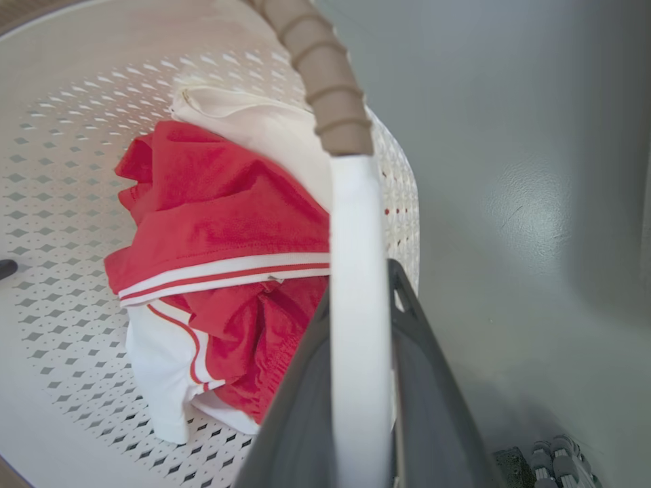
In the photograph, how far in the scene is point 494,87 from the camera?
0.187 meters

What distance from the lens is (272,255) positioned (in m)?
0.171

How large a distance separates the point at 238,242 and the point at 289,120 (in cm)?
6.7

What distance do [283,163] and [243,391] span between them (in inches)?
4.94

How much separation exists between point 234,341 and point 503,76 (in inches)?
8.48

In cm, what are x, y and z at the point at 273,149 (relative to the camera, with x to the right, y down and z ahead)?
(-2.7, -5.0, 17.6)

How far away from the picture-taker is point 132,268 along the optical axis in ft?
0.625

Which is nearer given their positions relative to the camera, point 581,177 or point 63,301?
point 581,177

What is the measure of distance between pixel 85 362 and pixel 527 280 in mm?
301

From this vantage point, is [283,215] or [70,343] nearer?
[283,215]

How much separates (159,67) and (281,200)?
0.101 m

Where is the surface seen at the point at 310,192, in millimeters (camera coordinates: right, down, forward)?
(-8, -27, 174)

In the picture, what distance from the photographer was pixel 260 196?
174mm

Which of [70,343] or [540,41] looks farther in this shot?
[70,343]

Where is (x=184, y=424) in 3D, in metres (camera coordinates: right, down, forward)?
(-0.077, 0.099, 0.184)

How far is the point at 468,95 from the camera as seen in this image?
0.635 ft

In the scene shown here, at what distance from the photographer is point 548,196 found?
0.597ft

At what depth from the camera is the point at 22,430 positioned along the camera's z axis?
186 millimetres

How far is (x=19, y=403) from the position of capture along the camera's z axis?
0.654ft

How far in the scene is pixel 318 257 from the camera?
17.4 cm

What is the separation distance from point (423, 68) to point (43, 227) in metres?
0.276
